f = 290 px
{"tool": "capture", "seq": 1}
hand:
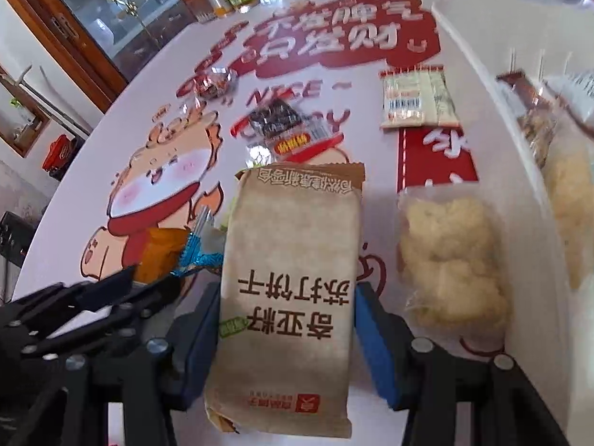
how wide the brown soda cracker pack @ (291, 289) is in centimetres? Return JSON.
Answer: {"answer_cm": 5.3}
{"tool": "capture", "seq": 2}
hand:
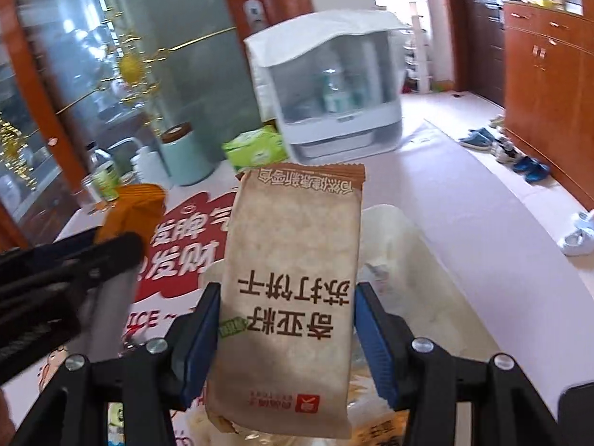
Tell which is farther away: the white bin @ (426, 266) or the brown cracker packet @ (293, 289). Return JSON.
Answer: {"answer": "white bin"}
